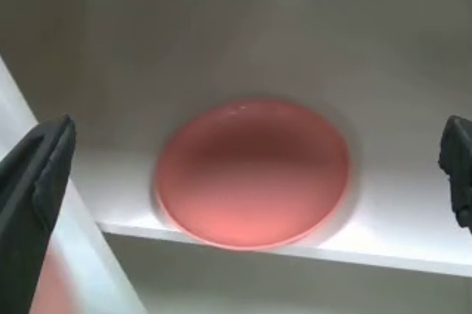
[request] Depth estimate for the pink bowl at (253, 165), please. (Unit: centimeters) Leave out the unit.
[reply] 43.0
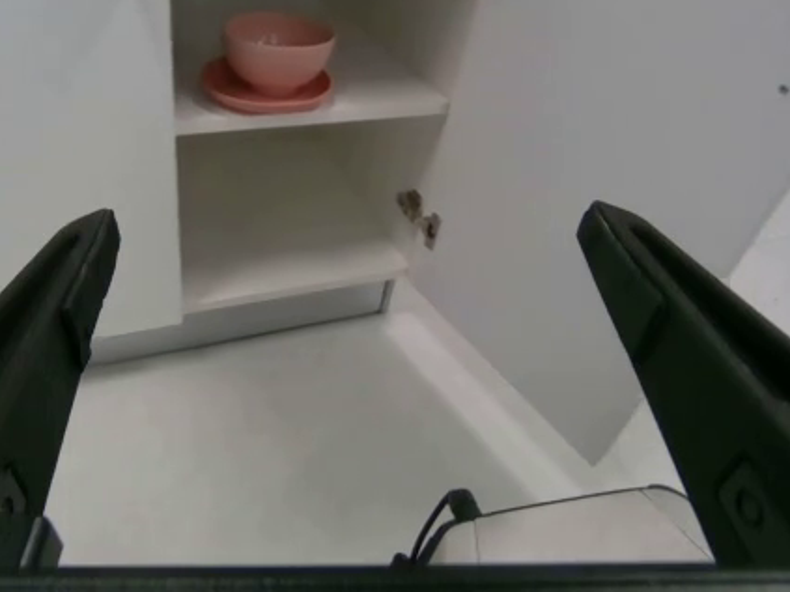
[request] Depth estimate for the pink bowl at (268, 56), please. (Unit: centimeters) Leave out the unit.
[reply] 73.5
